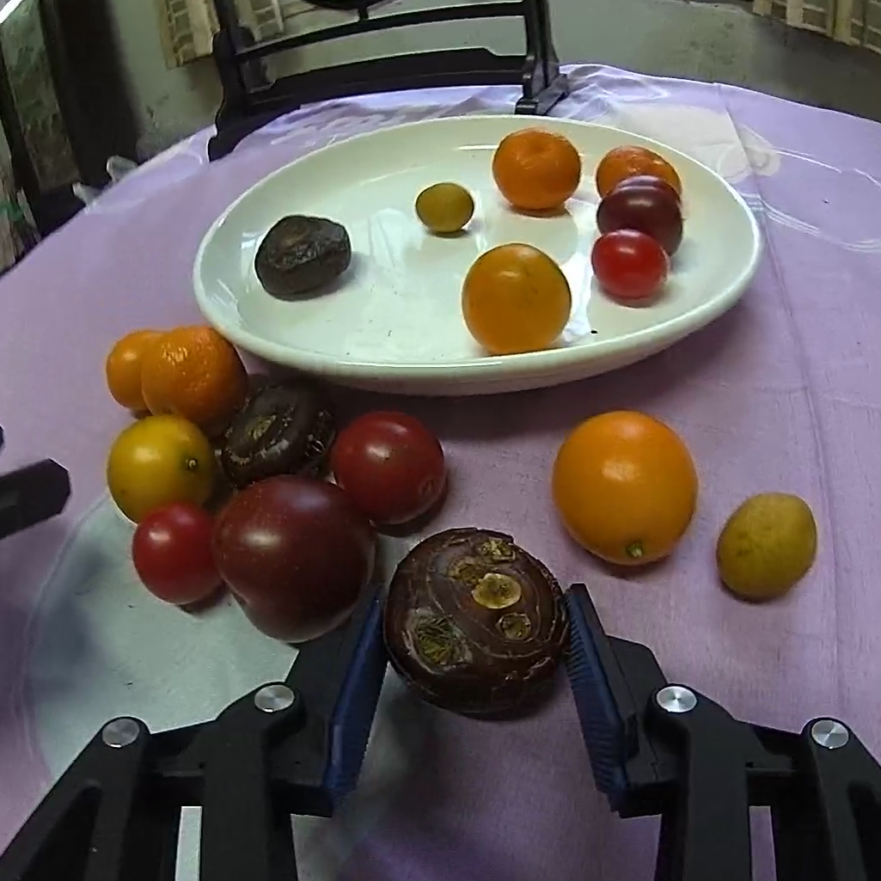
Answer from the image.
Q1. If objects were handed over in order from the top of the image to the bottom, which of the dark brown round fruit near (474, 623) or the small yellow-green fruit near (444, 208) would be handed over first?
A1. The small yellow-green fruit

Q2. Claim one: the small yellow-green fruit near (444, 208) sits left of the small yellow fruit near (766, 545). Claim two: the small yellow-green fruit near (444, 208) sits right of the small yellow fruit near (766, 545). Which claim is false, the first claim or the second claim?
A2. The second claim

Q3. If this photo were mirrored top-to-bottom, would the small yellow fruit near (766, 545) appear on the right or left of the small yellow-green fruit near (444, 208)?
A3. Right

Q4. If the dark wrinkled fruit near (302, 256) gets picked up only if it is not closer to the camera than the small yellow fruit near (766, 545), does the dark wrinkled fruit near (302, 256) get picked up?
A4. Yes

Q5. Trading the positions of the dark wrinkled fruit near (302, 256) and the dark brown round fruit near (474, 623), which of them, the dark brown round fruit near (474, 623) or the dark wrinkled fruit near (302, 256), moves to the right?
A5. The dark wrinkled fruit

